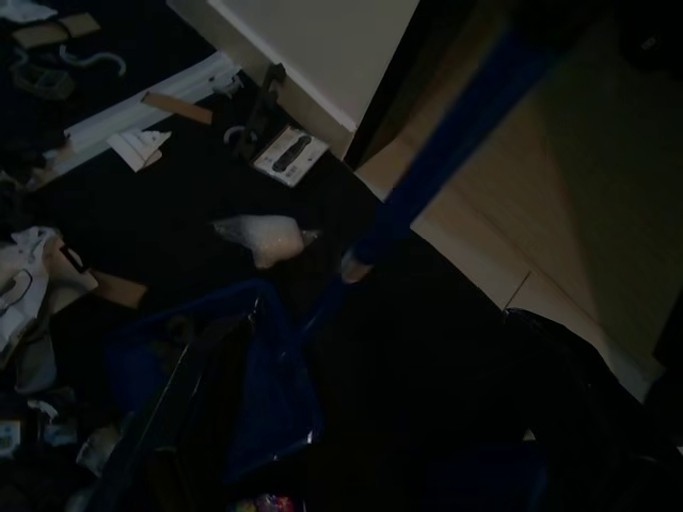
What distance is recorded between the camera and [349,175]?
0.715m

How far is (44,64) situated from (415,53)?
526 mm

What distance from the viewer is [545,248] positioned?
0.822 m

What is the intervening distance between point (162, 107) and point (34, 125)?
0.547 ft

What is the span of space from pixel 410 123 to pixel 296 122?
0.741 feet

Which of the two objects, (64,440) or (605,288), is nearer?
(64,440)

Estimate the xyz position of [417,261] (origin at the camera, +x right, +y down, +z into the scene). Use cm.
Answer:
(12.3, 1.6, 70.8)

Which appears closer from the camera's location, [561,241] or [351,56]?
[351,56]

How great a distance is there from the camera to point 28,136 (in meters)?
0.573

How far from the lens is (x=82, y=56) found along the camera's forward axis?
64.6cm

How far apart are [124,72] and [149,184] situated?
7.92 inches

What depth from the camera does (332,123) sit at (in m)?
0.683

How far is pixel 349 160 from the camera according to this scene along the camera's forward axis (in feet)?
2.357

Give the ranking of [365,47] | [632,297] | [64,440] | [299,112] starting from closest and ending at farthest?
[64,440]
[365,47]
[299,112]
[632,297]

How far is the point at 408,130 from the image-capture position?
80.8 centimetres

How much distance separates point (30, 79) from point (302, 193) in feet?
1.323

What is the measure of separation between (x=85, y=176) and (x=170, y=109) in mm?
162

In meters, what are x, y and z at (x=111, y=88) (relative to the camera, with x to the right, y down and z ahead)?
(-0.343, -0.244, 0.640)

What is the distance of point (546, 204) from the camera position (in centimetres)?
86.1

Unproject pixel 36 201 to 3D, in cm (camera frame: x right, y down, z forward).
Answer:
(-38.3, -6.4, 53.9)

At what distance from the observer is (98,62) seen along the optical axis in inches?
25.57

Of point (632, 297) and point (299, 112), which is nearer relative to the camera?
point (299, 112)

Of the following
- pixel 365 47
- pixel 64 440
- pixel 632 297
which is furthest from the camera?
pixel 632 297
